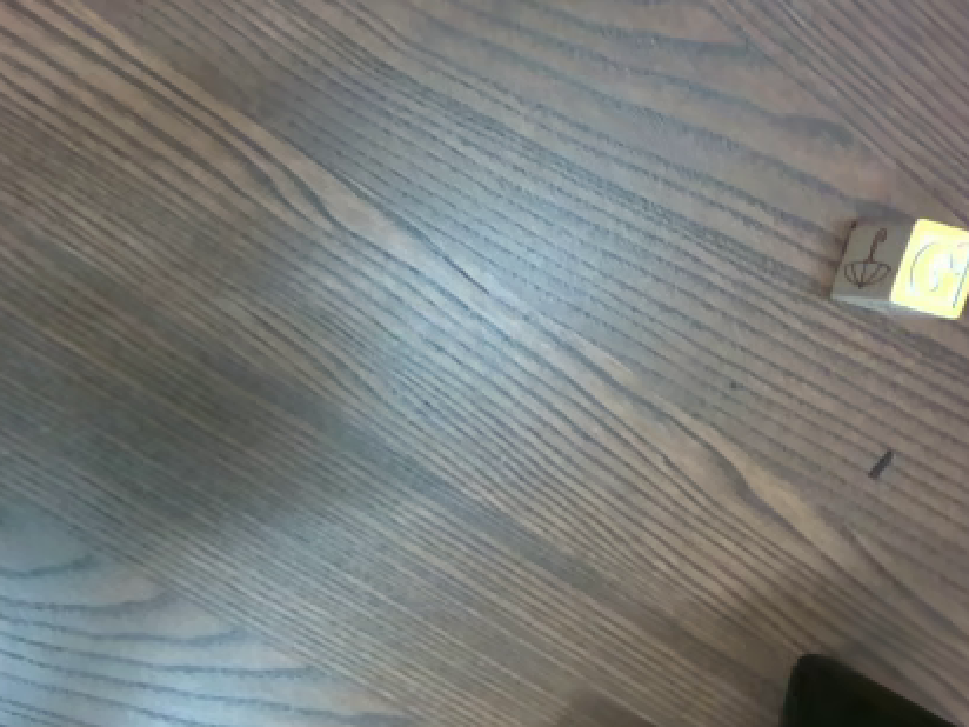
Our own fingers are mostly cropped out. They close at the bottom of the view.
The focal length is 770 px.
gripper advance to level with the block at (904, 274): 194 millimetres.
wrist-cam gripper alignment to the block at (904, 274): Right: 188 millimetres, then up: 3 millimetres.
